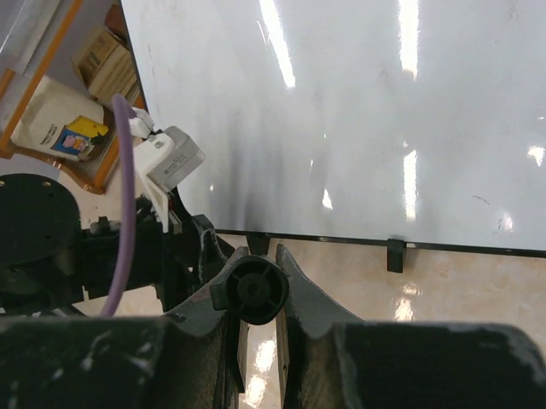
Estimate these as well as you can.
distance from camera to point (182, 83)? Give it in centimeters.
35.9 centimeters, roughly.

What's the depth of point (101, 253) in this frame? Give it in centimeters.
Around 24.6 centimeters.

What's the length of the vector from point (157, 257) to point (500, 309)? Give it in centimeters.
That's roughly 27.4 centimeters.

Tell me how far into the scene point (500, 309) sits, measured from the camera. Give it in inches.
Roughly 10.2 inches from the viewpoint.

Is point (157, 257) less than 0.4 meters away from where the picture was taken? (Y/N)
Y

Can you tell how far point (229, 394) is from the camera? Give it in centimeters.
Maybe 7.1 centimeters.

